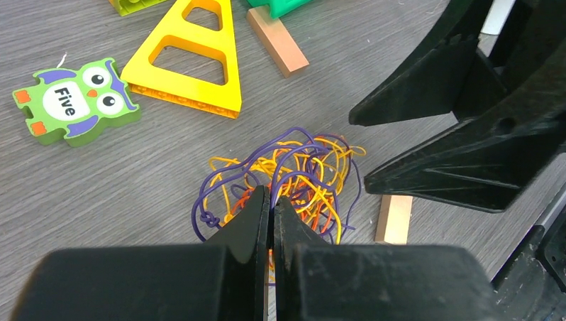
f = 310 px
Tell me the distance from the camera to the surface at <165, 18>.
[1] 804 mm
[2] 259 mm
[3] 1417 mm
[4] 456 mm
2
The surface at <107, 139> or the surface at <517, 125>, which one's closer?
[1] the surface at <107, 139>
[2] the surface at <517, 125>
2
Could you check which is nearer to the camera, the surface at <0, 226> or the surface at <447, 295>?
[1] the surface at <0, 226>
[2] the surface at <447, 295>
2
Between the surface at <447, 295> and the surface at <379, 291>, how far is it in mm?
7 mm
